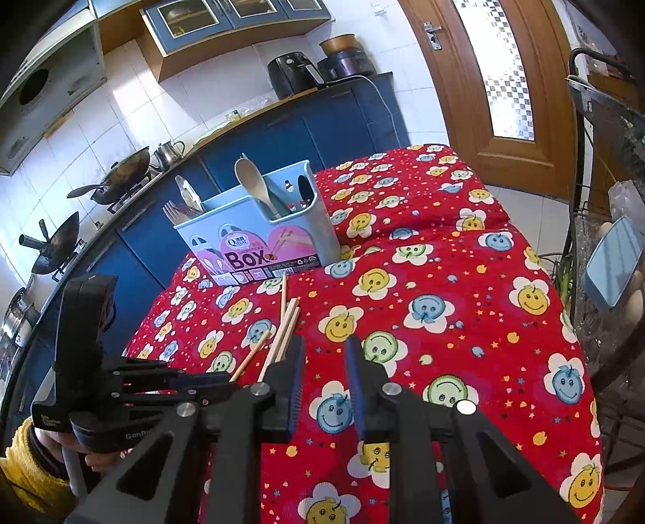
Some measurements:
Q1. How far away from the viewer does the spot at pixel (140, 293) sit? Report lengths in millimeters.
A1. It's roughly 698 millimeters from the lens.

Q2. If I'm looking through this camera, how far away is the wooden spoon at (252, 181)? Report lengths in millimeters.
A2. Close to 263 millimeters.

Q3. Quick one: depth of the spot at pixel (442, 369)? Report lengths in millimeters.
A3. I'd estimate 140 millimeters.

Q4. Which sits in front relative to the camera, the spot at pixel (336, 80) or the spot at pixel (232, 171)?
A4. The spot at pixel (232, 171) is closer to the camera.

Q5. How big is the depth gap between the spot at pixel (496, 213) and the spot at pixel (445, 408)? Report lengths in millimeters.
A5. Roughly 160 millimeters.

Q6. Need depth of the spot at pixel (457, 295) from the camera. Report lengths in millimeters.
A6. That's 174 millimeters.

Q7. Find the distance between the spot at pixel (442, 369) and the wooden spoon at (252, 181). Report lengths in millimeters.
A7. About 265 millimeters, straight-line.

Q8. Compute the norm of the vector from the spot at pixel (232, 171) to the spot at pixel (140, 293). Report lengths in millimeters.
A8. Roughly 554 millimeters.

